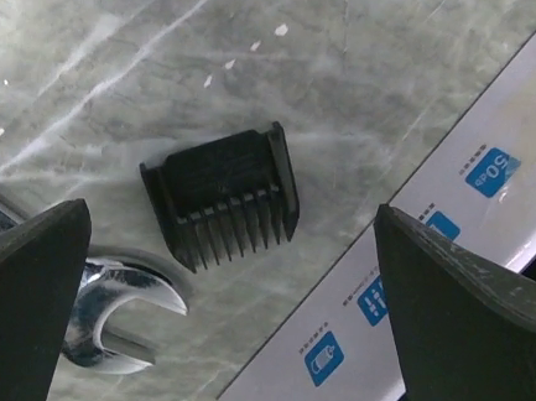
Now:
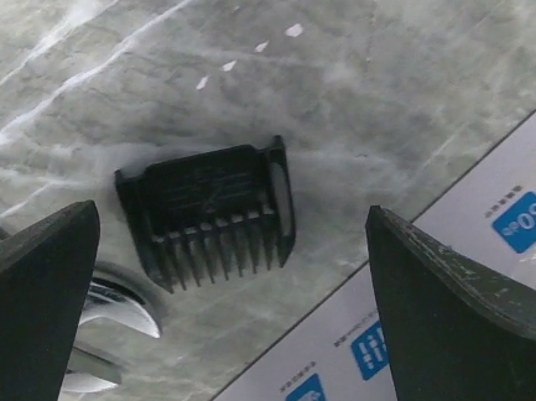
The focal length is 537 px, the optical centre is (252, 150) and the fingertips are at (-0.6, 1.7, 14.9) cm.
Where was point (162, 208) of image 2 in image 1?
[183, 192]
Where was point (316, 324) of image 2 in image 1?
[325, 292]
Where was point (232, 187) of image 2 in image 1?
[241, 168]
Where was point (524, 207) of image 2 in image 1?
[490, 160]
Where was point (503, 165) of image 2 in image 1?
[469, 131]
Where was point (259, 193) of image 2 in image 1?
[265, 172]
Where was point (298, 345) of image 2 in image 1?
[311, 313]
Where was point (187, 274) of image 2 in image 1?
[208, 253]
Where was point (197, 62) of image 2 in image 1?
[203, 63]
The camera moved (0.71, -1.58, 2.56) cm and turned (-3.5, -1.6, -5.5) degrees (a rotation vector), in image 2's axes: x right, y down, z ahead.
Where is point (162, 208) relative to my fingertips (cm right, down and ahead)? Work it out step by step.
In image 1: (183, 192)
Lens distortion: small
Corrected for the turn = (183, 192) rotated by (3.5, 1.6, 5.5) degrees = (196, 153)
Shift in y = 153 - 208 = -55 px
Pixels from centre = 153 - 150 = 3 px
Depth = (focal length * move down - pixels from centre * move ahead) / shift = (537 * (-1.58) - 3 * 2.56) / (-55) = (-848.46 - 7.68) / (-55) = -856.14 / (-55) = 15.6 cm
Right of the camera = (x - centre x) * depth / focal length = (162 - 252) * 15.6 / 537 = -2.6 cm
Down from the camera = (y - centre y) * depth / focal length = (208 - 150) * 15.6 / 537 = 1.7 cm
From the fingertips = (right, down, depth) - fingertips = (-2.6, 1.7, 15.6) - (-0.6, 1.7, 14.9) = (-2.0, 0.0, 0.7) cm
Would closing now pinch that exact spot? maybe
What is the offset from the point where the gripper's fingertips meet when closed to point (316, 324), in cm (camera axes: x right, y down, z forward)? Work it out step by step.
In image 1: (325, 292)
Lens distortion: small
Corrected for the turn = (325, 292) rotated by (3.5, 1.6, 5.5) degrees = (327, 265)
Shift in y = 265 - 324 = -59 px
Pixels from centre = 265 - 150 = 115 px
Depth = (focal length * move down - pixels from centre * move ahead) / shift = (537 * (-1.58) - 115 * 2.56) / (-59) = (-848.46 - 294.4) / (-59) = -1142.86 / (-59) = 19.4 cm
Right of the camera = (x - centre x) * depth / focal length = (316 - 252) * 19.4 / 537 = 2.3 cm
Down from the camera = (y - centre y) * depth / focal length = (324 - 150) * 19.4 / 537 = 6.3 cm
From the fingertips = (right, down, depth) - fingertips = (2.3, 6.3, 19.4) - (-0.6, 1.7, 14.9) = (2.9, 4.6, 4.5) cm
Would closing now pinch that exact spot? no
